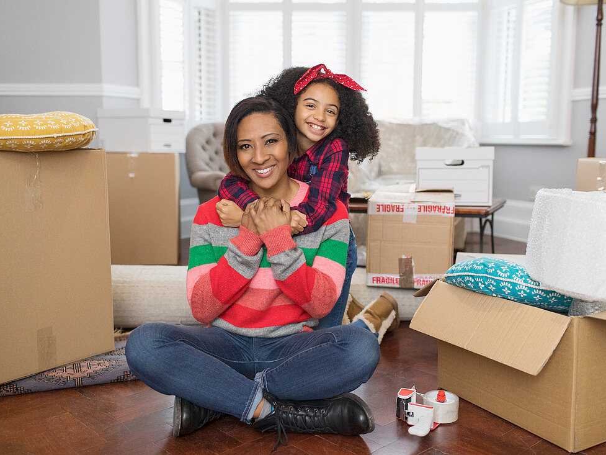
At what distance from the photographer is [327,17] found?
15.9ft

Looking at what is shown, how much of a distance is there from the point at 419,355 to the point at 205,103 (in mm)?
3296

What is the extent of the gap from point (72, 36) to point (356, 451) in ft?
10.4

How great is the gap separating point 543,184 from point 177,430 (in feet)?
11.7

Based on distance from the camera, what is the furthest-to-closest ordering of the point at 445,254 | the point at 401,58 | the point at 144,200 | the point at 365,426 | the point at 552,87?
1. the point at 401,58
2. the point at 552,87
3. the point at 144,200
4. the point at 445,254
5. the point at 365,426

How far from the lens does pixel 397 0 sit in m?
4.74

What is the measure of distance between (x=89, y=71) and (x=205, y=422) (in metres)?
2.78

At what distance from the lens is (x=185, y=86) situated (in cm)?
458

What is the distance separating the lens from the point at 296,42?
485 cm

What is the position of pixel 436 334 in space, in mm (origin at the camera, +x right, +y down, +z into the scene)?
(381, 305, 1678)

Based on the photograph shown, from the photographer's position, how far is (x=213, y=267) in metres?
1.53

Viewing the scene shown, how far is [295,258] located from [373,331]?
83 centimetres

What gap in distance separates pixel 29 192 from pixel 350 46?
3.61 m

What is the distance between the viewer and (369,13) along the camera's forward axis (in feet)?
15.7

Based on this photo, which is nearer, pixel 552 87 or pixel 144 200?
pixel 144 200

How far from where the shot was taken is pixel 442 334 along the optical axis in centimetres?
166

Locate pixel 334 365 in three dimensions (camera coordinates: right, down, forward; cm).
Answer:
(8, 33, 143)

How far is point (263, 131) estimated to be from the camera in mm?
1521

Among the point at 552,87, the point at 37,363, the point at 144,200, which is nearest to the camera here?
the point at 37,363

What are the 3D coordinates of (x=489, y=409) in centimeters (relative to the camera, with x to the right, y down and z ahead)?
(52, 51, 163)

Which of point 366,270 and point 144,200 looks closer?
point 366,270

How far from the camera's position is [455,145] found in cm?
409

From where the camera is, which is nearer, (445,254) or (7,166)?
(7,166)
